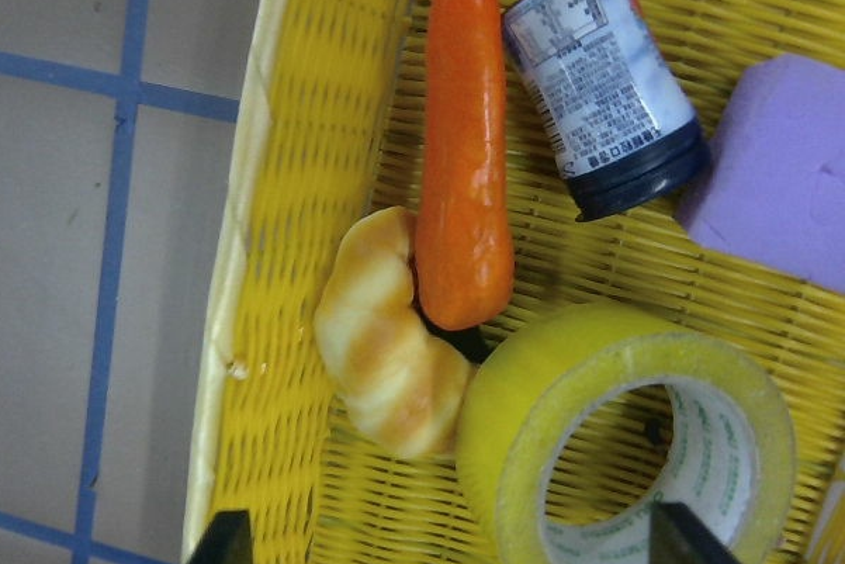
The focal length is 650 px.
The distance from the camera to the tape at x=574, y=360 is 8.2 in.
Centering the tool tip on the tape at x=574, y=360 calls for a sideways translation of 1.7 in to the right.
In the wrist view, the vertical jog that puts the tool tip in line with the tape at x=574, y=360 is 1.1 in up.
